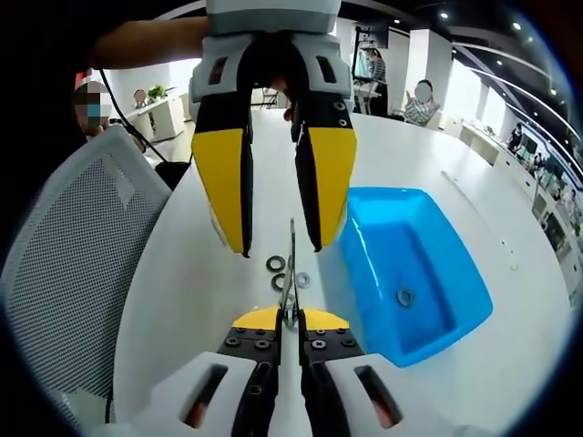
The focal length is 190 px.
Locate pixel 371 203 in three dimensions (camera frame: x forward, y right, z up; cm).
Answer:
(19.9, 8.7, 2.1)

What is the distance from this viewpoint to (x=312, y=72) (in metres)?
0.074

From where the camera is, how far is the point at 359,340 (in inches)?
5.18

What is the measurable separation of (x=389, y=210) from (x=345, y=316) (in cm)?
13.2

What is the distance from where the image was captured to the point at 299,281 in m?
0.173

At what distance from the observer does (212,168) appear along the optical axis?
6.5 centimetres

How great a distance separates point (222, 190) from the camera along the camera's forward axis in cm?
6.6

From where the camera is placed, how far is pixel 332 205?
0.241ft

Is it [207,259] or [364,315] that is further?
[207,259]

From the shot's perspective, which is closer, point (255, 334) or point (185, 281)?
point (255, 334)

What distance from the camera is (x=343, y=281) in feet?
0.569

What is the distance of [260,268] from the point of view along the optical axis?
18.3 cm

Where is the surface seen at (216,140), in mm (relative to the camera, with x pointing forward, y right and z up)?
(65, -29, 31)

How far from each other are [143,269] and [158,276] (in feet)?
0.093

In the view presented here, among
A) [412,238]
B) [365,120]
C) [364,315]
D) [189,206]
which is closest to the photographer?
[364,315]

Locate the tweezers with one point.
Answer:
[292,241]

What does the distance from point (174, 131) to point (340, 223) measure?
357.5 centimetres

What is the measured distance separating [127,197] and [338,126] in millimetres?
284
